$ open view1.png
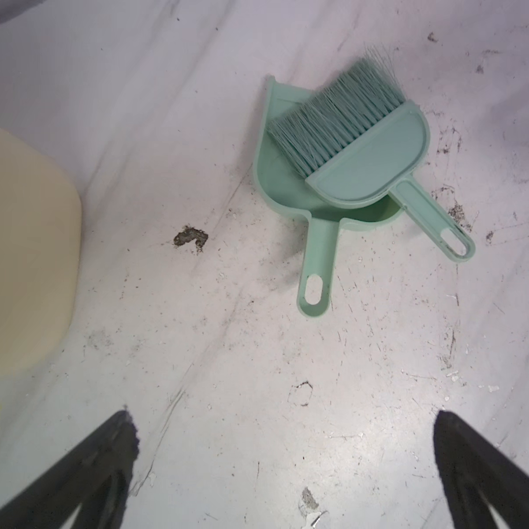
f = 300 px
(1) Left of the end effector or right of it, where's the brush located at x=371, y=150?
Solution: Right
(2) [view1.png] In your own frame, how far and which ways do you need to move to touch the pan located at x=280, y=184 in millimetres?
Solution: Left 4 millimeters, then up 22 millimeters, then forward 222 millimeters
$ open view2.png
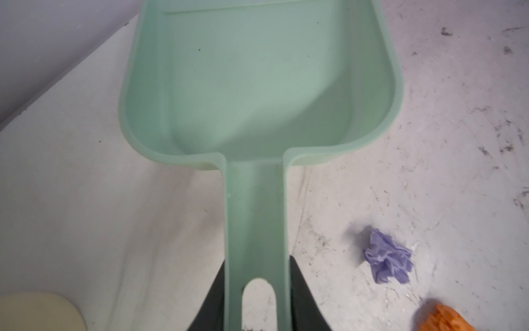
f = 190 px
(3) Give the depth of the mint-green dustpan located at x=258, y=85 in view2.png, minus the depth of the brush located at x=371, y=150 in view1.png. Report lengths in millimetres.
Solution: -124 millimeters
